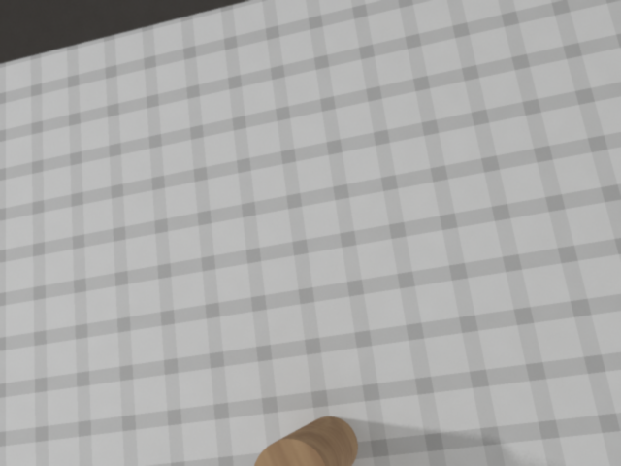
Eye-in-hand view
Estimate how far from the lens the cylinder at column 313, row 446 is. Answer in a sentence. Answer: In this image, the depth of the cylinder at column 313, row 446 is roughly 18.1cm.
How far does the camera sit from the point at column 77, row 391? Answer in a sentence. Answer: The range from the camera to the point at column 77, row 391 is 27.8cm.
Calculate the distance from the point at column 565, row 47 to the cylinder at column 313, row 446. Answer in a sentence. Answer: The segment joining the point at column 565, row 47 and the cylinder at column 313, row 446 has a length of 21.1cm.
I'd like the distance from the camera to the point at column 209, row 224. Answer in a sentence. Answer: The distance between the lens and the point at column 209, row 224 is 28.2cm.
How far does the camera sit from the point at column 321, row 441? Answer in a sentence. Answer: In camera coordinates, the point at column 321, row 441 has a depth of 19.3cm.
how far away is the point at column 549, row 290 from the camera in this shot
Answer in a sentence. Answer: The point at column 549, row 290 sits 24.3cm from the camera.
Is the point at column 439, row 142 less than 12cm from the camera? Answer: no
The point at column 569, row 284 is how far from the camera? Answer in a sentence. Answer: Relative to the camera, the point at column 569, row 284 sits at a depth of 24.2cm.
